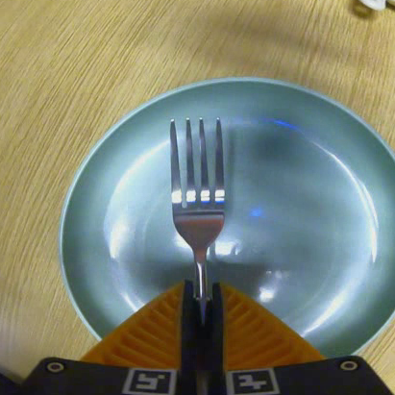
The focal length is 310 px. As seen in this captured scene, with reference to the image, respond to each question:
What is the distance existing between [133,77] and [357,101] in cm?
17.1

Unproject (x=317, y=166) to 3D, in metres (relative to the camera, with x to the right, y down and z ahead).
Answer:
(0.077, -0.021, 0.190)

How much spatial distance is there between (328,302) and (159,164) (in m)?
0.152

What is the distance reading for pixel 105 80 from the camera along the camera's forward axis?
223mm

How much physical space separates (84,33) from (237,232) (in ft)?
0.754

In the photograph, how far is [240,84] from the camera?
0.177m

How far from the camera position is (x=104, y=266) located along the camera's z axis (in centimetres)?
19.6

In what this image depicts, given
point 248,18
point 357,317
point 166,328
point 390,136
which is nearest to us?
point 166,328

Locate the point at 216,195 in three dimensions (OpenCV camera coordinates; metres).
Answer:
(0.011, -0.001, 0.179)

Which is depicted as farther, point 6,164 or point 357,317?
point 6,164

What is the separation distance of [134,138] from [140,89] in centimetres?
5.7

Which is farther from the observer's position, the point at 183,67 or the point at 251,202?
the point at 183,67

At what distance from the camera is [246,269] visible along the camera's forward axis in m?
0.195

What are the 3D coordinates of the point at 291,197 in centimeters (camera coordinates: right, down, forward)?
(5.9, 0.1, 19.3)

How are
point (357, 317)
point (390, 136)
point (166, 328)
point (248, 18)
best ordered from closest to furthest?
point (166, 328) < point (357, 317) < point (390, 136) < point (248, 18)

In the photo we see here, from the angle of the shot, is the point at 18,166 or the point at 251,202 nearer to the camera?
the point at 251,202

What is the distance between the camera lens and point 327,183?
7.45 inches

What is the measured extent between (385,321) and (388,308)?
1.0cm

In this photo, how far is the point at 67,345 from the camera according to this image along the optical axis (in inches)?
8.37

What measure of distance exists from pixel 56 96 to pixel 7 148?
0.215 ft

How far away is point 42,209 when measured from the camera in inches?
8.67

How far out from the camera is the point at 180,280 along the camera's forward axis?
19.7 cm

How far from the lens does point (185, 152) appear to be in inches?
7.57
